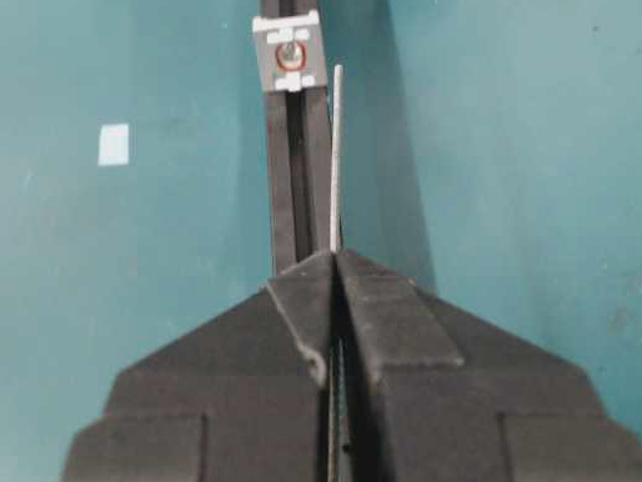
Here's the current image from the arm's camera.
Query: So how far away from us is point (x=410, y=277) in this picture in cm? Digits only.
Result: 25.8
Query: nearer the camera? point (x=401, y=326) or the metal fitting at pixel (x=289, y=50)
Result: point (x=401, y=326)
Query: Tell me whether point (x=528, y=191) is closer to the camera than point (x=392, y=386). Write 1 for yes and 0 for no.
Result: 0
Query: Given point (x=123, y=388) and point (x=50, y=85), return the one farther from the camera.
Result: point (x=50, y=85)
